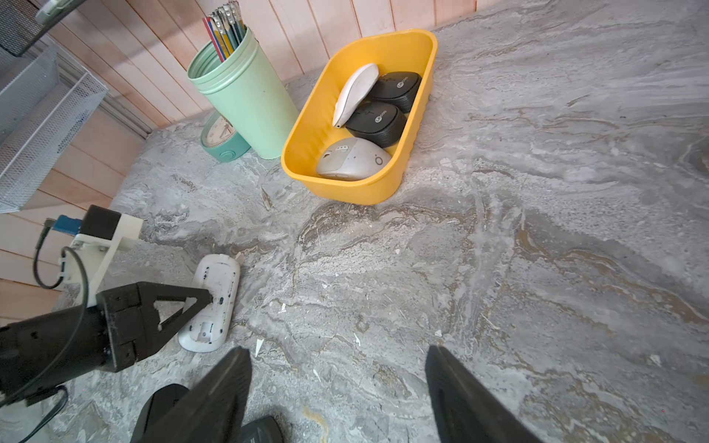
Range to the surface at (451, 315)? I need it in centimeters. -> 23.7 centimeters.
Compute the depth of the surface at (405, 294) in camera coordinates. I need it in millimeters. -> 261 millimeters.
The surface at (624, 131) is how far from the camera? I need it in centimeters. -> 24.9 centimeters.
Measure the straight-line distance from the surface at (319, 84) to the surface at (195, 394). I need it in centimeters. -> 39.1 centimeters.
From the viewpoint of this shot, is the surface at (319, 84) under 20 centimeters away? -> No.
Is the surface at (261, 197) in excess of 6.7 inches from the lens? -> Yes.
